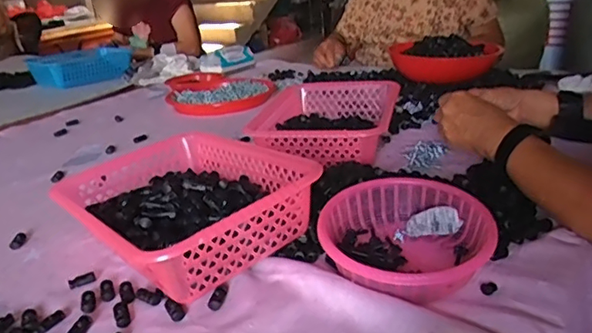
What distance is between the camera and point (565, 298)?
0.499 m

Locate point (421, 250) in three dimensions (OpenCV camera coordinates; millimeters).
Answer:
(130, 87, 565)

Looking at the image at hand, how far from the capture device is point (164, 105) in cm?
117.2

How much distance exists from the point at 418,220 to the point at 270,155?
0.584 feet

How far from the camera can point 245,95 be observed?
1132 millimetres

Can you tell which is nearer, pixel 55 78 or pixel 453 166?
pixel 453 166

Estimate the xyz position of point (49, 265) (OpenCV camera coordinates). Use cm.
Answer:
(-27.7, 11.1, 61.3)

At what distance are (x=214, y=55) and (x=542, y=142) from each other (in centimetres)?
100.1

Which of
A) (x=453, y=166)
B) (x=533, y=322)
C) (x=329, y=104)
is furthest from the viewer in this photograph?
(x=329, y=104)

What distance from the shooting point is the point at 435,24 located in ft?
4.461

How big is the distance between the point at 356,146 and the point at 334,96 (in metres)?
0.253

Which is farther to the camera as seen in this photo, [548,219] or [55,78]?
[55,78]

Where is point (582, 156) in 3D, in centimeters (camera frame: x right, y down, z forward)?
(41.6, -1.5, 79.4)

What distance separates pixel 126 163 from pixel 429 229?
0.394m

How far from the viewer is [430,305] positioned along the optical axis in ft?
1.626

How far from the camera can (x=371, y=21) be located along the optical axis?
4.817 feet

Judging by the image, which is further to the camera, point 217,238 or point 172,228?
point 172,228

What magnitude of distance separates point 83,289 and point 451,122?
1.621ft

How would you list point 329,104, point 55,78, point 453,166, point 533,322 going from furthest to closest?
point 55,78 > point 329,104 > point 453,166 > point 533,322

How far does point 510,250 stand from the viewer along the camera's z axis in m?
0.558

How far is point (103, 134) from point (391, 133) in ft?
1.793

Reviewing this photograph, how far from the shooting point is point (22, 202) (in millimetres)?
782

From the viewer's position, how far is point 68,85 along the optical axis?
144.1cm
